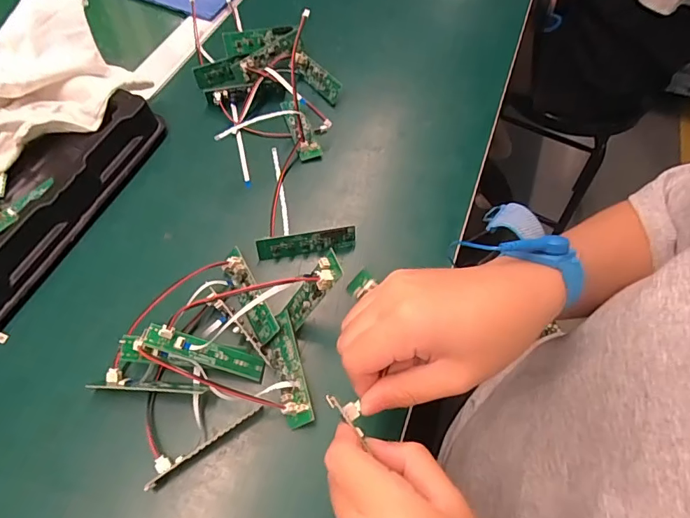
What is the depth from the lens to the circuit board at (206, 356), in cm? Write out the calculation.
Edges: (143, 333), (264, 368)
Actual size parallel to the image plane ~ 8.8 cm
Size in pixels = sqrt((264 - 143)**2 + (368 - 333)**2) = 126 px
Focal length ~ 440 px
Distance = focal length * actual size / size in pixels = 440 * 8.8 / 126 = 30.7 cm
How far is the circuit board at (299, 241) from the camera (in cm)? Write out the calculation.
Edges: (257, 252), (355, 238)
Actual size parallel to the image plane ~ 8.4 cm
Size in pixels = sqrt((355 - 257)**2 + (252 - 238)**2) = 99 px
Distance = focal length * actual size / size in pixels = 440 * 8.4 / 99 = 37.3 cm
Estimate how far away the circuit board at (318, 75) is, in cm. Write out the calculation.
Edges: (295, 57), (338, 96)
Actual size parallel to the image plane ~ 6.3 cm
Size in pixels = sqrt((338 - 295)**2 + (96 - 57)**2) = 58 px
Distance = focal length * actual size / size in pixels = 440 * 6.3 / 58 = 47.8 cm
